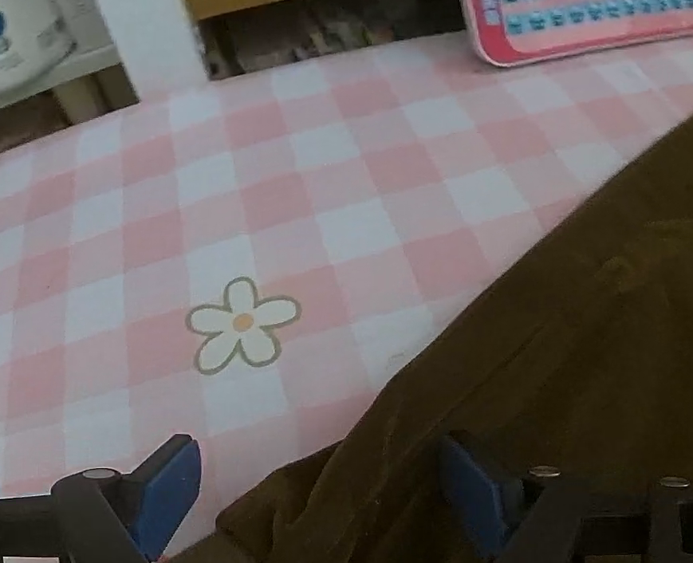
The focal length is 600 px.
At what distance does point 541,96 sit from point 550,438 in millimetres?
169

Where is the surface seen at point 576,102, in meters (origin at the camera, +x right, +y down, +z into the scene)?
(0.106, -0.082, 0.252)

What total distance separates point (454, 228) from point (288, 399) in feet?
0.28

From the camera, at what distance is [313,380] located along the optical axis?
184 millimetres

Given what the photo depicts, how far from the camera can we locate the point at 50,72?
13.04 inches

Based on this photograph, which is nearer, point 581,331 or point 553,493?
point 553,493

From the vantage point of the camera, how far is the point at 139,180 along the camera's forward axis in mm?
253

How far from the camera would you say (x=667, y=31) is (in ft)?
0.90

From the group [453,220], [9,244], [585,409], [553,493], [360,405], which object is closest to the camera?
[553,493]

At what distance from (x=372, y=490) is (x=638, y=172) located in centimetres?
15.6

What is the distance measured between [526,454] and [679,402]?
49 mm

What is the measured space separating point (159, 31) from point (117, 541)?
0.852 ft

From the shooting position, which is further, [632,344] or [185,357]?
[185,357]

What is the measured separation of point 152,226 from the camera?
0.767 ft

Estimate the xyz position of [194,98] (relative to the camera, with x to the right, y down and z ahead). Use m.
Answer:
(-0.076, -0.093, 0.286)

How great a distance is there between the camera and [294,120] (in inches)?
10.39

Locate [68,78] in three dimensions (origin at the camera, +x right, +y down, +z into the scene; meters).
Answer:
(-0.178, -0.133, 0.340)

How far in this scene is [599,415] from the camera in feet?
0.49

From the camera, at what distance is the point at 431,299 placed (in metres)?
0.20

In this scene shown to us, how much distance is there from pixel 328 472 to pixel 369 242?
9.6cm

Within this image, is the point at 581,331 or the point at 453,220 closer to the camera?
the point at 581,331

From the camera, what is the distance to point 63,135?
0.941 ft

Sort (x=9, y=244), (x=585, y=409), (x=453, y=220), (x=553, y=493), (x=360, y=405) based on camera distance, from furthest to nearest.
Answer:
(x=9, y=244) > (x=453, y=220) > (x=360, y=405) > (x=585, y=409) > (x=553, y=493)
